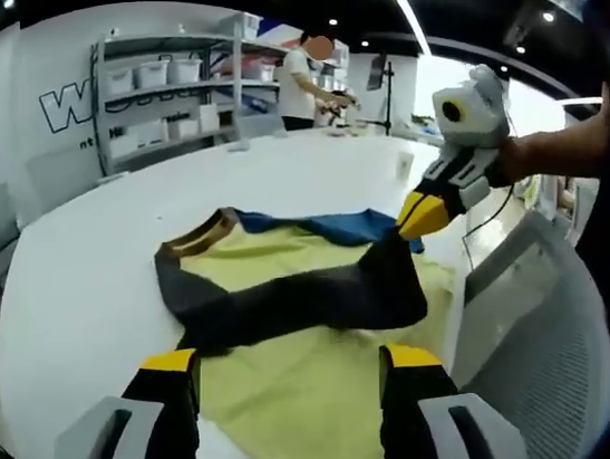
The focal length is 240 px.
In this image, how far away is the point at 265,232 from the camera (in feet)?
1.355

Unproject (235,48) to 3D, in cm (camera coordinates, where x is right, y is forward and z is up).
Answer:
(-72.2, 197.6, 201.2)

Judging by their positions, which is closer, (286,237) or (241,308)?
(241,308)

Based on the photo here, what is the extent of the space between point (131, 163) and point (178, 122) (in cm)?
69.0

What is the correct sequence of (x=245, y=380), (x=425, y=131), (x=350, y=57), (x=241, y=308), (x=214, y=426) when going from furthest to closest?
(x=350, y=57) > (x=425, y=131) > (x=241, y=308) > (x=245, y=380) > (x=214, y=426)

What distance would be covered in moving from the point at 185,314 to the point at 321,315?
15.1 centimetres

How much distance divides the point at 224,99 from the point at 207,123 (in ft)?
2.764

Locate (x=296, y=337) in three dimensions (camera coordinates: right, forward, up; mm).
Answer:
(-9, 236, -116)

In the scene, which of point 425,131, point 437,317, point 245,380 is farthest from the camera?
point 425,131

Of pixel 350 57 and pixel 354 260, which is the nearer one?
pixel 354 260

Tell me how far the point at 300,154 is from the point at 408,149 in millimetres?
804

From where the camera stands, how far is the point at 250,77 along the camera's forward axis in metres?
2.648

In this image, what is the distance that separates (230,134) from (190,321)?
3.092 m

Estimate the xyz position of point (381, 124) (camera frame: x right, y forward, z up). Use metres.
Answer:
(0.730, 2.002, 0.989)

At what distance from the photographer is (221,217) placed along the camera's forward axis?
40.4 centimetres

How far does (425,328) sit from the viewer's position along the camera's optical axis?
24.5 centimetres

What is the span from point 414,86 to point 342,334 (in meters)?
6.073

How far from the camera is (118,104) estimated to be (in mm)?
1656

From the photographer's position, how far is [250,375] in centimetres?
19.3

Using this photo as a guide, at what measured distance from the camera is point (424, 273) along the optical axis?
0.336 m

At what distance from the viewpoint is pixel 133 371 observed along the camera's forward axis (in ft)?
0.559

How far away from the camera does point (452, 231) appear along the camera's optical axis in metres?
0.462

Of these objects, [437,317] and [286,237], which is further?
[286,237]
